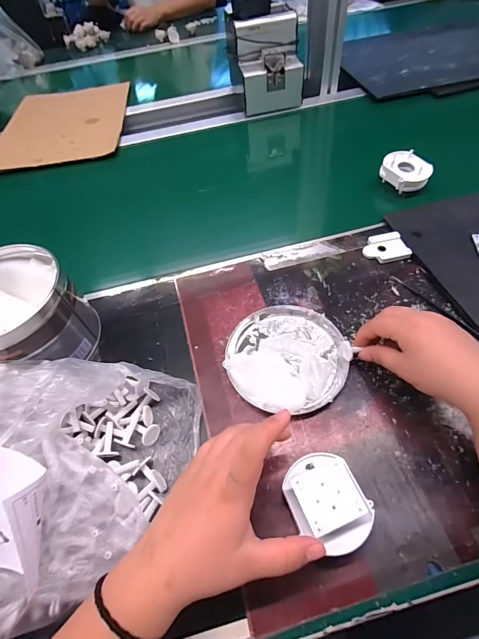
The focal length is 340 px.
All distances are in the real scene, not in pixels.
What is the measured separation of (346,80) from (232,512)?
91.5 cm

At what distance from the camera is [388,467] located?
0.310 metres

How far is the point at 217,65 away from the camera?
1.514 meters

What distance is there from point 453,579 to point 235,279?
0.357 m

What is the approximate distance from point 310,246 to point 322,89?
0.501 m

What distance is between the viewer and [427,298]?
408mm

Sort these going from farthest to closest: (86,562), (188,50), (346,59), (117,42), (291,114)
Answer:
(188,50), (117,42), (346,59), (291,114), (86,562)

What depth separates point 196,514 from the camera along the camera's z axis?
234mm

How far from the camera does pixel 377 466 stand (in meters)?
0.312

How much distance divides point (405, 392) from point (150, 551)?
26.6cm

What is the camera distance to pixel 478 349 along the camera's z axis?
281 millimetres

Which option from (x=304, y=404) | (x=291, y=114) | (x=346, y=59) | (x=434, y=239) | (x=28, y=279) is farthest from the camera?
(x=346, y=59)

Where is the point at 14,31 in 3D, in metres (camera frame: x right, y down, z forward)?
(-0.679, -0.870, 1.022)

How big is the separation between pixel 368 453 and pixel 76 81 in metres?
1.553

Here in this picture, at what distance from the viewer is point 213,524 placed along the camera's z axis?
0.747ft

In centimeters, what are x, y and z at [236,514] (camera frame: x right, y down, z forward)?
(-0.2, 12.9, 22.9)

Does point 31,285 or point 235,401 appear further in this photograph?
point 31,285

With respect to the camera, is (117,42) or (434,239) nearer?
(434,239)

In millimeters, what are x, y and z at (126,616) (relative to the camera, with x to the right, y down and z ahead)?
(-69, 181, 212)

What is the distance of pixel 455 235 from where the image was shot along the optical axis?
1.497 ft

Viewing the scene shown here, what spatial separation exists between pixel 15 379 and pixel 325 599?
0.996ft

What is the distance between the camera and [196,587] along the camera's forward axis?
21.9 centimetres

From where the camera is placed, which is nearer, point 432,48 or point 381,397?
point 381,397
